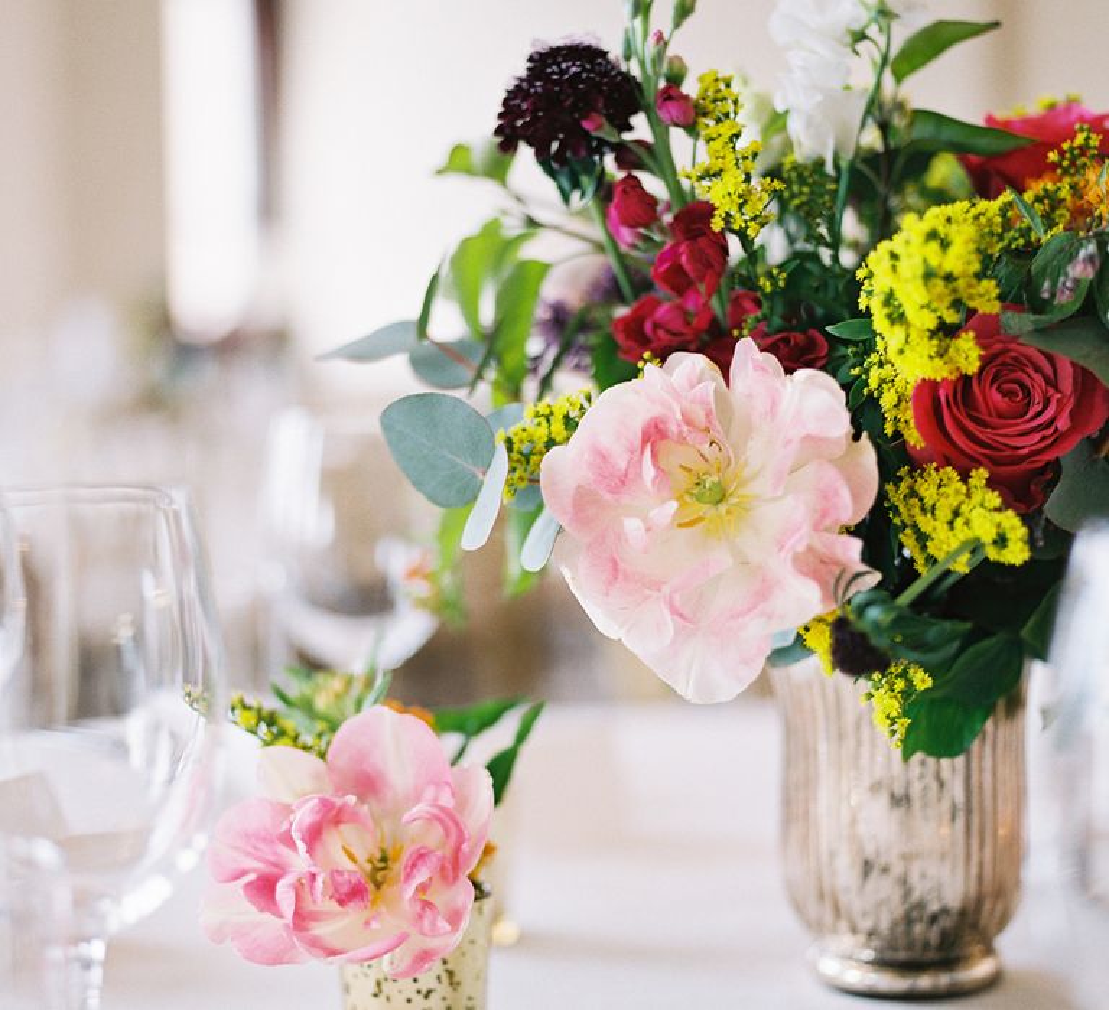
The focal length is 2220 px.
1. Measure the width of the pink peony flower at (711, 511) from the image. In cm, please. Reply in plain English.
10.7 centimetres, roughly.
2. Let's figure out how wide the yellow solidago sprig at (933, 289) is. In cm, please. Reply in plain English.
Around 4.7 centimetres across.
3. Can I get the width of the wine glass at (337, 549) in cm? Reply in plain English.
Just about 8.4 centimetres.
